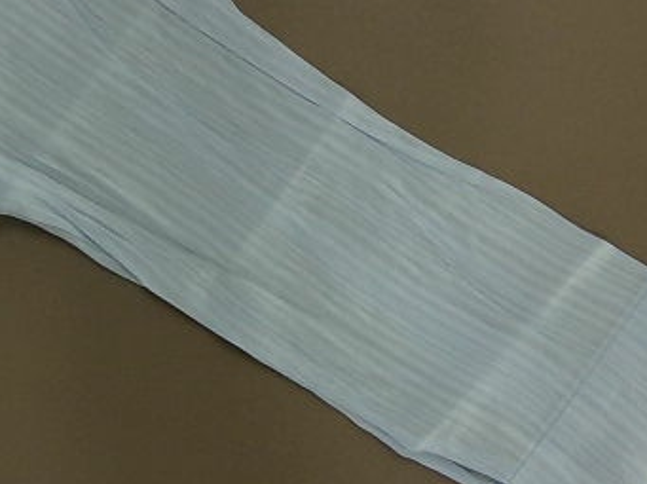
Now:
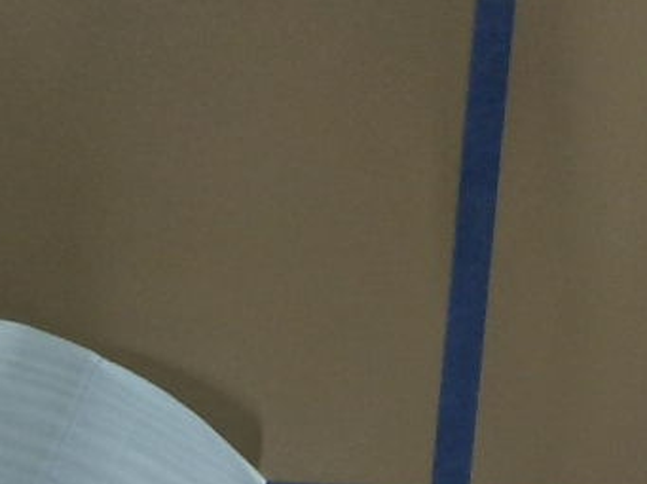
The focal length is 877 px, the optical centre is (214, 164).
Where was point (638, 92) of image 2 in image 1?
out of view
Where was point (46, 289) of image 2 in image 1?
[631, 229]
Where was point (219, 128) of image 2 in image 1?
out of view
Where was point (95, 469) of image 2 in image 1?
[642, 339]
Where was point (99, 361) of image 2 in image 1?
out of view
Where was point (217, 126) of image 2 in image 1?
out of view
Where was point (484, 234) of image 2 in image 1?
out of view
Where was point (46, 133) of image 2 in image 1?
out of view
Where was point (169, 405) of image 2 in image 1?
out of view
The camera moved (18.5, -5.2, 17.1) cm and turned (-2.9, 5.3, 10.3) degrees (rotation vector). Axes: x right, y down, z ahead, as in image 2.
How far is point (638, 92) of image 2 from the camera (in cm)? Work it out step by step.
Match in image 1: out of view, so can't triangulate
Depth by eye ≈ 22.3 cm
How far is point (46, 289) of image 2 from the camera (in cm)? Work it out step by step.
Match in image 1: (631, 229)
Lens distortion: small
Without the rotation = (631, 229) rotated by (2.9, -5.3, -10.3) degrees = (536, 118)
Disparity in x = 536 - 46 = 490 px
Pixels from centre = 536 - 214 = 322 px
Depth = (focal length · move right - pixels from centre · move ahead) / disparity = (877 · 18.5 - 322 · 17.1) / 490 = (16224.5 - 5506.2) / 490 = 10718.3 / 490 = 21.9 cm
